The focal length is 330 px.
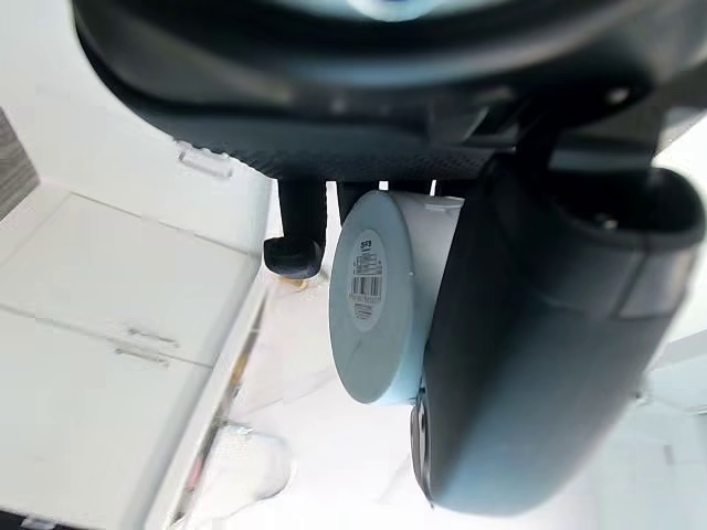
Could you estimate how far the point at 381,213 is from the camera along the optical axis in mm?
94

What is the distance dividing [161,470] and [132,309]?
48.9 centimetres

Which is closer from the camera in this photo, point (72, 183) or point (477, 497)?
point (477, 497)

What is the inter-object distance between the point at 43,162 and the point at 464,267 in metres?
1.54

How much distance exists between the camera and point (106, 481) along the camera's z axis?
2.675ft

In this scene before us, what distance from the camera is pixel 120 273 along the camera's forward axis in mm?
1078

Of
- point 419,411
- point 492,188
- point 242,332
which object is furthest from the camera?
point 242,332

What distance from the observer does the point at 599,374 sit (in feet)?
0.17

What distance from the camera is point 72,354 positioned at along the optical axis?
0.93 meters

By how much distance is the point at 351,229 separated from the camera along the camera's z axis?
0.11 meters

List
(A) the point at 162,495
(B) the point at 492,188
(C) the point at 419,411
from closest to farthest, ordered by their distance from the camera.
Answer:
(B) the point at 492,188
(C) the point at 419,411
(A) the point at 162,495

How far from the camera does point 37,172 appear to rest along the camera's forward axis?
3.630 ft

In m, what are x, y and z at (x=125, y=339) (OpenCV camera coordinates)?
(-0.732, 0.174, 0.987)

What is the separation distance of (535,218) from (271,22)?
0.04 meters

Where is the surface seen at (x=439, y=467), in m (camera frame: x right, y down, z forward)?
(0.015, 0.040, 0.071)

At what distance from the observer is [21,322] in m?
0.92

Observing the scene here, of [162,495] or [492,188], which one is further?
[162,495]

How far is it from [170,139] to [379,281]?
41.54 inches

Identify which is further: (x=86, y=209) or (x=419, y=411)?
(x=86, y=209)

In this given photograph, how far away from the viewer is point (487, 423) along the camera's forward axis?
0.06 metres

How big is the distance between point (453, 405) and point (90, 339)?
1.23 m

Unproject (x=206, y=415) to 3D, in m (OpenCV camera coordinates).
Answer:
(-0.462, 0.379, 0.931)

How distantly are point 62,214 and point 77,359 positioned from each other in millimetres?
527
